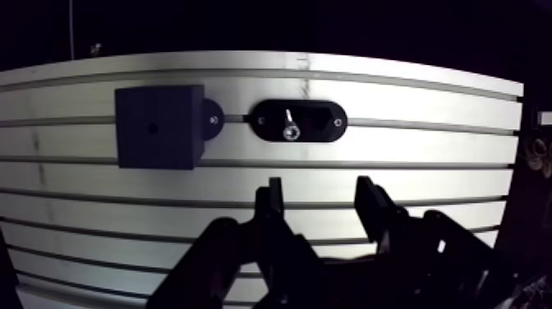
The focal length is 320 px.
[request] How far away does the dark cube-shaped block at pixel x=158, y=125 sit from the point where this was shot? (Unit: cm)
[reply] 26.8
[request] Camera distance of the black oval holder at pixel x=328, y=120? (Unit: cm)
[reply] 32.6
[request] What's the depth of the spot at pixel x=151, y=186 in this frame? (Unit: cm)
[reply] 35.6
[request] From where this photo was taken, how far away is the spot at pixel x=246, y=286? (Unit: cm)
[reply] 39.3
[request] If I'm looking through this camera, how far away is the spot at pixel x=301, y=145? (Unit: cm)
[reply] 34.8
